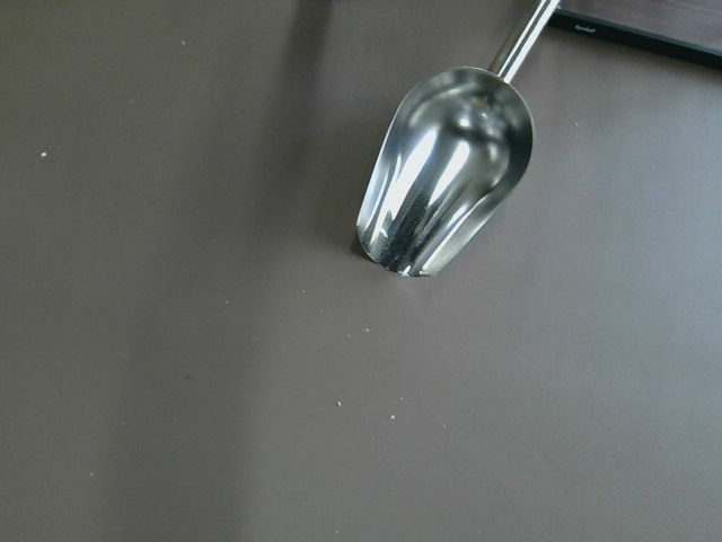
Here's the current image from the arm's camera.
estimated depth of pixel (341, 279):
14.8 in
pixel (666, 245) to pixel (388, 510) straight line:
11.4 in
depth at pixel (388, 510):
14.4 in
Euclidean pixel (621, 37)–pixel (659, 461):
12.8 in
